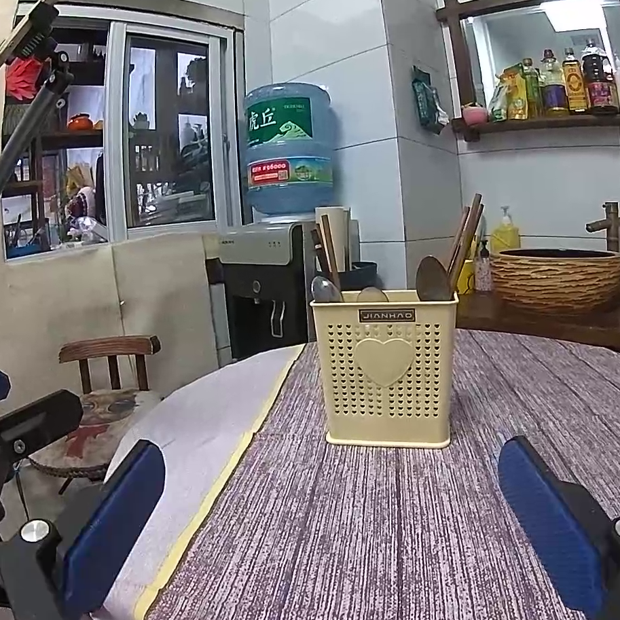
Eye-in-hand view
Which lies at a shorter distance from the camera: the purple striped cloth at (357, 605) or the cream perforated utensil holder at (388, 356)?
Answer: the purple striped cloth
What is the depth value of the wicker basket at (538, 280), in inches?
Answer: 34.8 in
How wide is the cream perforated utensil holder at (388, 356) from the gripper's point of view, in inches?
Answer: 5.1 in
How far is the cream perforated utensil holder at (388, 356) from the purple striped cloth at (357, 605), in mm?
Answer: 233 mm
